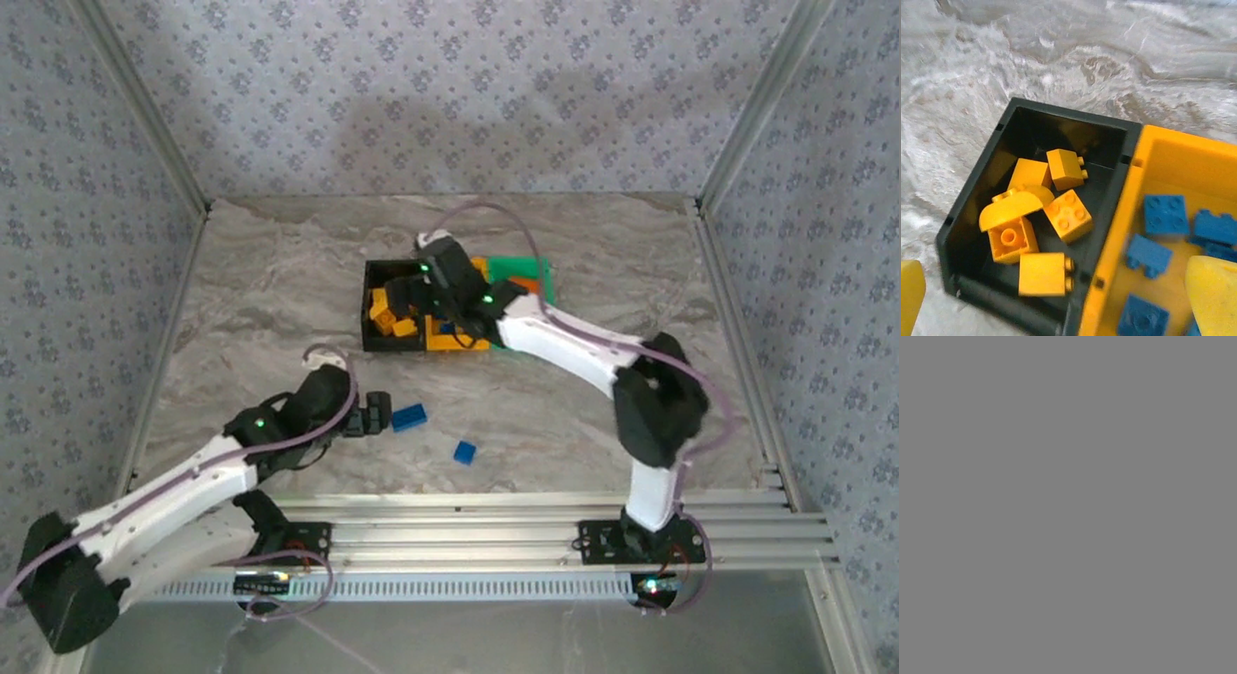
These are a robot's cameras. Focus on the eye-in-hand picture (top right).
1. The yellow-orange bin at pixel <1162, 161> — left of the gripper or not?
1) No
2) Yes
1
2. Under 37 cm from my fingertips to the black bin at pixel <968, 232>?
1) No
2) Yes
2
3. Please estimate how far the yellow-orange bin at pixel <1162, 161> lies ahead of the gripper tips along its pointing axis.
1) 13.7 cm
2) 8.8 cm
1
